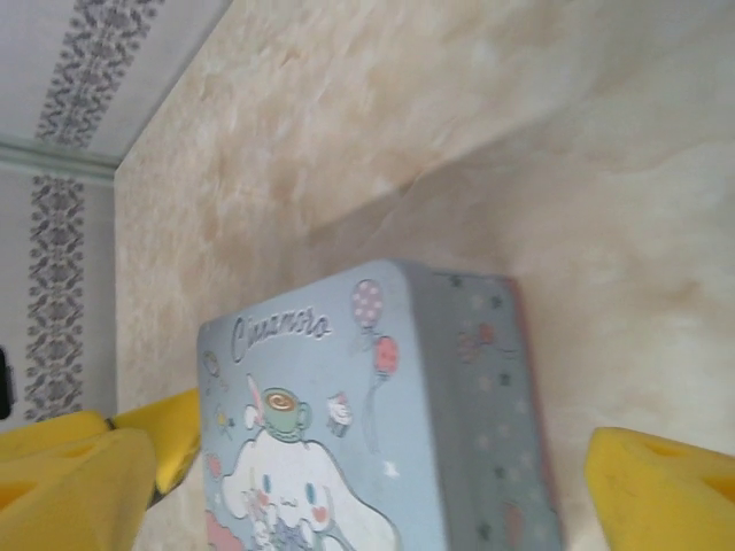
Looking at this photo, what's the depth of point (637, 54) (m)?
0.167
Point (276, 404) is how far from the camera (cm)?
20.0
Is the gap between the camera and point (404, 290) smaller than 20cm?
Yep
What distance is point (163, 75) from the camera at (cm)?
57.2
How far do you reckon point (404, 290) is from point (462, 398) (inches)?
1.6
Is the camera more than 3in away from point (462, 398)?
Yep
